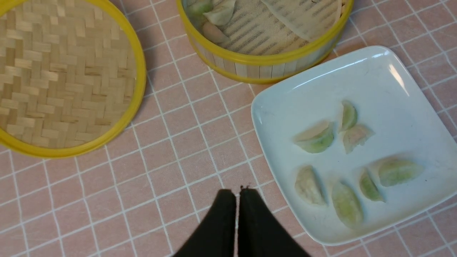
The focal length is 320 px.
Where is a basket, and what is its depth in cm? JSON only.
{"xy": [250, 69], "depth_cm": 45.6}
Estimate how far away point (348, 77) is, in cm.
48.5
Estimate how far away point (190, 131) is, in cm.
48.5
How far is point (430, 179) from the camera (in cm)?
43.5
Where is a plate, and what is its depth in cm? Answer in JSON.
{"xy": [365, 77], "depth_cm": 48.3}
